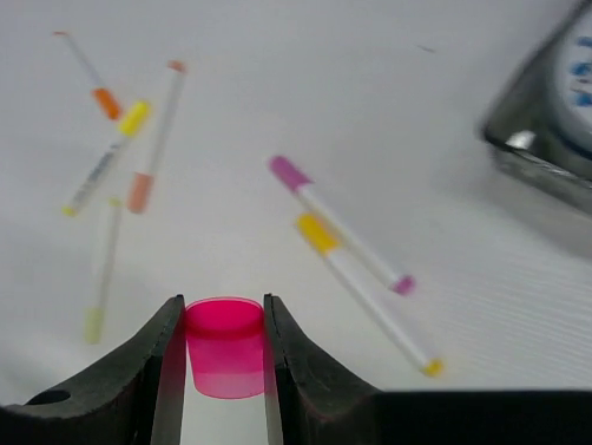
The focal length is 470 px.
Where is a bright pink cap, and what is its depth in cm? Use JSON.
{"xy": [289, 174], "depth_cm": 31.0}
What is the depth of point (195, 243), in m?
0.349
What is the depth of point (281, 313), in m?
0.126
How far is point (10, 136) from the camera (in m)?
0.473
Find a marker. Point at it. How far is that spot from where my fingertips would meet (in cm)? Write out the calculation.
Where the fingertips would meet: at (226, 308), depth ≈ 14.9 cm
Marker: at (341, 261), depth ≈ 28.8 cm
Ahead = object depth − fingertip depth = 28.8 − 14.9 = 13.9 cm
Right of the fingertips ≈ 6.6 cm
Down from the fingertips ≈ -1.1 cm
Total distance = √(ahead² + right² + down²) = √(13.9² + 6.6² + (-1.1)²) = 15.4 cm
